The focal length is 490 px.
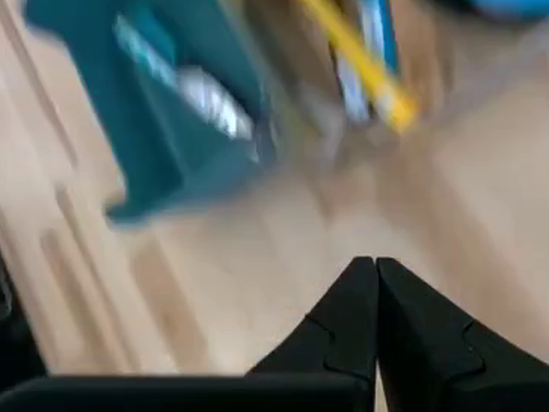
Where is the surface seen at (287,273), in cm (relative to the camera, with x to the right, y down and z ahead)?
(1.0, 4.7, 34.5)

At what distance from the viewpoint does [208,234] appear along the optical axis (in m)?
0.379

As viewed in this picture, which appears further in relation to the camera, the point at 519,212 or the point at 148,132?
the point at 148,132

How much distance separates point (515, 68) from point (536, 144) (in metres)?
0.045

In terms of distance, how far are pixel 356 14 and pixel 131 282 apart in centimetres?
27.7

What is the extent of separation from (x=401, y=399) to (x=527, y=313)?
0.226 metres

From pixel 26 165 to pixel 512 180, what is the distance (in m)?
0.434

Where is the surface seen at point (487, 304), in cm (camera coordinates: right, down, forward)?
(12.5, 5.7, 27.5)

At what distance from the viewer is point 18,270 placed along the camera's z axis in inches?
19.57

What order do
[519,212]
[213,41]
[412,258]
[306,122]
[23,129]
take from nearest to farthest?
1. [519,212]
2. [412,258]
3. [306,122]
4. [213,41]
5. [23,129]

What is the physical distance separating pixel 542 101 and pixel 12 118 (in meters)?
0.472

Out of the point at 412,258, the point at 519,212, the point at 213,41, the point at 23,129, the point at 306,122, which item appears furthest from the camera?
the point at 23,129

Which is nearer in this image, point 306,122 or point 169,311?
point 306,122

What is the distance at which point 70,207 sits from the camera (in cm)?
45.9

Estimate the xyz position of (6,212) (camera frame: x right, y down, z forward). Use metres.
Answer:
(-0.259, 0.005, 0.507)

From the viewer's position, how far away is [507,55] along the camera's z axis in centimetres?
26.6

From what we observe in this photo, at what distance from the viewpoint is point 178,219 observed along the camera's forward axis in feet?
1.294

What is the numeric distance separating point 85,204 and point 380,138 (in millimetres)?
276

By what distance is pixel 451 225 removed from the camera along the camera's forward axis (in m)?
0.285

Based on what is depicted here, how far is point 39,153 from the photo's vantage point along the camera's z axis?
18.94 inches

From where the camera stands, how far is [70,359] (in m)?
0.460

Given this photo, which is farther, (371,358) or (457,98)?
(457,98)

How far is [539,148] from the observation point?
0.258 m
